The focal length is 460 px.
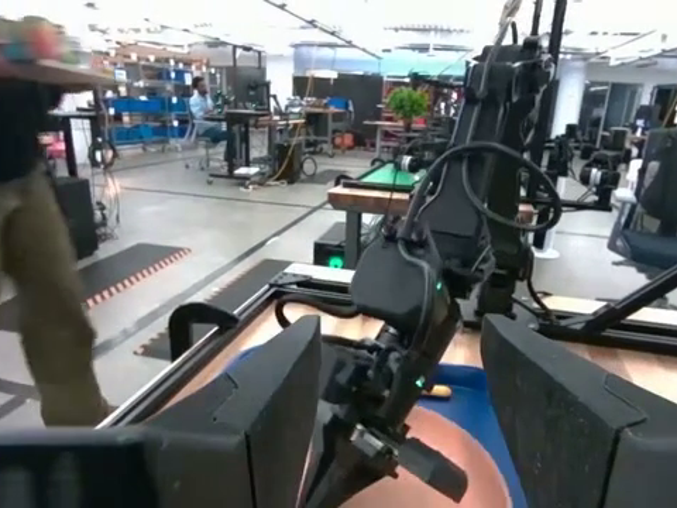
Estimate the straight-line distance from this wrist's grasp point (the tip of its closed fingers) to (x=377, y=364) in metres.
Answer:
0.234

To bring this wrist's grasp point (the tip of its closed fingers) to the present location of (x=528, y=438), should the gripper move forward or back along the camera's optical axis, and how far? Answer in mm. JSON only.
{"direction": "back", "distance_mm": 28}

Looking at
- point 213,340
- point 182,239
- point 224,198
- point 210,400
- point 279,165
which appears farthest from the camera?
point 279,165

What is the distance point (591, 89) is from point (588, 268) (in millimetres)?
2410

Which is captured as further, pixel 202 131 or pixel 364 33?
pixel 202 131

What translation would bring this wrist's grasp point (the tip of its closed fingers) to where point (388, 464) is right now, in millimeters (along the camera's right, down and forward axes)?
(19, 131, 215)

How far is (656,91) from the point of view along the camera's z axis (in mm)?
4290

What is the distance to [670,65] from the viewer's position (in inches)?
167.18

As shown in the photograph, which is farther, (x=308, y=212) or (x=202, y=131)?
(x=202, y=131)

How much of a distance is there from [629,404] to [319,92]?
231.65 inches

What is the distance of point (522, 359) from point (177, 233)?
4200 mm

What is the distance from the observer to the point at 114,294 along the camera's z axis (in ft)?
9.432

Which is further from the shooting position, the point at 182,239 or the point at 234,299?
the point at 182,239

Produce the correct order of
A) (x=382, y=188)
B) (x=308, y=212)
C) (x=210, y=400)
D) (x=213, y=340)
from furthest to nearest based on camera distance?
(x=308, y=212) → (x=382, y=188) → (x=213, y=340) → (x=210, y=400)

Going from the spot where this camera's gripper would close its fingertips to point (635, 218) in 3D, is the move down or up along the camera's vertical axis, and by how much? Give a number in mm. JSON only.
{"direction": "up", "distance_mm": 228}

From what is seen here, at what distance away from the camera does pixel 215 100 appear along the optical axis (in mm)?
5672

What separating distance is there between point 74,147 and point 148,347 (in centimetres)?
237.7

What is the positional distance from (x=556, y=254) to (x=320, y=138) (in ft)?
10.488

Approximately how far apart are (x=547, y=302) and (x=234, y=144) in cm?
543.6

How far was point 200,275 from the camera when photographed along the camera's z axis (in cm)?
316.8

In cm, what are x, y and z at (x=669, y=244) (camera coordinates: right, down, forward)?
(174.5, -4.9, 229.0)

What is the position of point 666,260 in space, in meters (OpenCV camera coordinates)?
(1.633, 0.031, 2.163)

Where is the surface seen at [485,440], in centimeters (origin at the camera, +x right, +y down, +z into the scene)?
(15.5, 19.6, 46.7)

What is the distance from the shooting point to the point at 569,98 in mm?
4673

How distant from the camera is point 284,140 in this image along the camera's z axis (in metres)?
5.849

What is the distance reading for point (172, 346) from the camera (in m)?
0.675

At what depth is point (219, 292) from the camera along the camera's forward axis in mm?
2926
